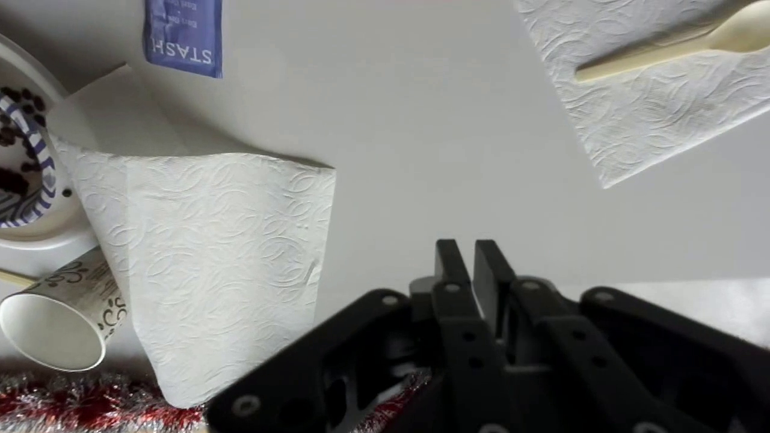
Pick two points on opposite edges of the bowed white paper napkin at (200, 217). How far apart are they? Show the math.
Real span ≈ 19.3 cm
Endpoints: (108, 258), (317, 167)
Apparent span = √((317 − 108)² + (258 − 167)²) = 228 px
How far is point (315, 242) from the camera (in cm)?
44.3
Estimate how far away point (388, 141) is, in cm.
38.9
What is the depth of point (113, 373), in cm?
56.2
